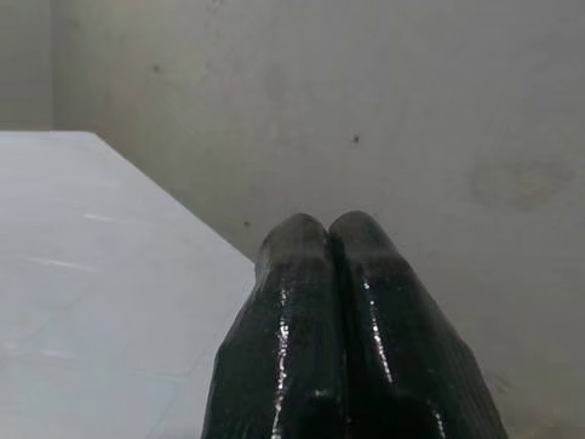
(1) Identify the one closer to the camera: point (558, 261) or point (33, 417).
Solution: Point (33, 417)
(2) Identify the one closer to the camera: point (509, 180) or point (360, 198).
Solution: Point (509, 180)
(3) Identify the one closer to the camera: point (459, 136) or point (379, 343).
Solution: Point (379, 343)
